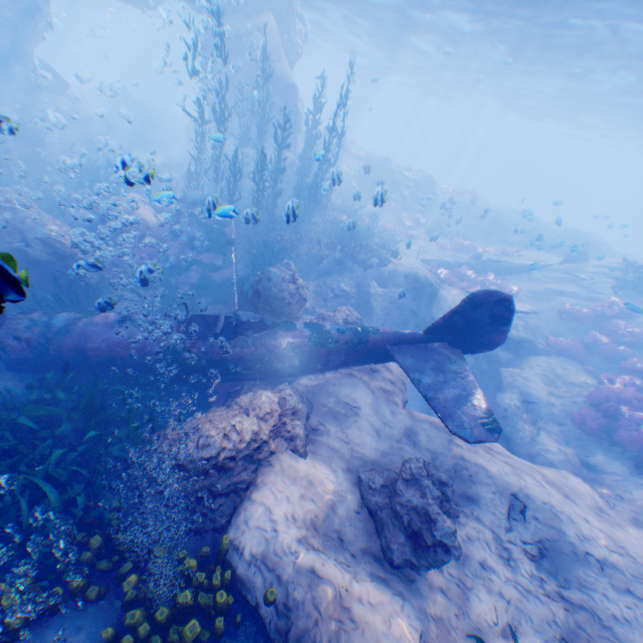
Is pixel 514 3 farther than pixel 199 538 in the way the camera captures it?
Yes

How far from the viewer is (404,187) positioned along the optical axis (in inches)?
1142

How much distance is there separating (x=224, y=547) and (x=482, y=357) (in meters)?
13.1

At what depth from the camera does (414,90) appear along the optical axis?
48500 millimetres

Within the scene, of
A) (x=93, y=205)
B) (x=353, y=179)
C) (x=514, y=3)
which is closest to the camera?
(x=93, y=205)

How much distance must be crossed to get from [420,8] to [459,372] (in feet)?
78.8

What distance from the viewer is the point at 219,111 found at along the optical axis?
12453 millimetres

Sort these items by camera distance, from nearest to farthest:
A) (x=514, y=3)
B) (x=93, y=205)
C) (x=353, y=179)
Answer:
(x=93, y=205) → (x=514, y=3) → (x=353, y=179)

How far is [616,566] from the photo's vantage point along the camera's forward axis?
5.23m

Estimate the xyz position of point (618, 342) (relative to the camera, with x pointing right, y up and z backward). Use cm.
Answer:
(1318, -91, -1427)

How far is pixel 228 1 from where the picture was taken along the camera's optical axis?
1998 centimetres

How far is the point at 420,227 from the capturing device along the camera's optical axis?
1016 inches

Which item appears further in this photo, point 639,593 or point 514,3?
point 514,3

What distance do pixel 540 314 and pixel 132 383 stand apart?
58.9 feet

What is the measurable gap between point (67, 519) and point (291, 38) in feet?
97.5

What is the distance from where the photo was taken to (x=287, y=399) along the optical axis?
623 centimetres

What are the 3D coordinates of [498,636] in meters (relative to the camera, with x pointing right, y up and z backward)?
(2.49, -4.42, -4.51)

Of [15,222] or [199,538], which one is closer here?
[199,538]

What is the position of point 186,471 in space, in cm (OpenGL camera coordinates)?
(-191, -213, -455)

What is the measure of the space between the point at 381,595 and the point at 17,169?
785 inches

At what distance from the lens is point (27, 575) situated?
4133mm

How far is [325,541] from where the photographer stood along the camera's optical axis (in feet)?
15.3

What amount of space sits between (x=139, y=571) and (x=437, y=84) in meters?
51.1
